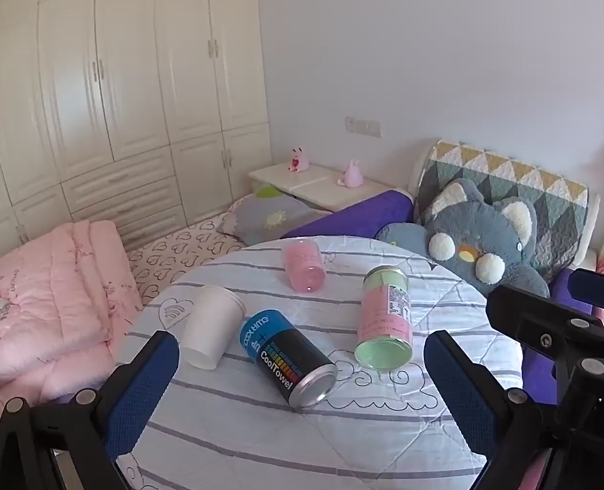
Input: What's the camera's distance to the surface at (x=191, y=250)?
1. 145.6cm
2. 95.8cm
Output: 1
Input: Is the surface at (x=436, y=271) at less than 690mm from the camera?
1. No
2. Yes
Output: 2
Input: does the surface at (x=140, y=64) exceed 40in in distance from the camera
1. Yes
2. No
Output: 1
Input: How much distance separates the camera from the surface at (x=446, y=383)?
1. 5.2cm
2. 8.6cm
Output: 2
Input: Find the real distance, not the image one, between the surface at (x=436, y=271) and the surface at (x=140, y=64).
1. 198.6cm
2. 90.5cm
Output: 1
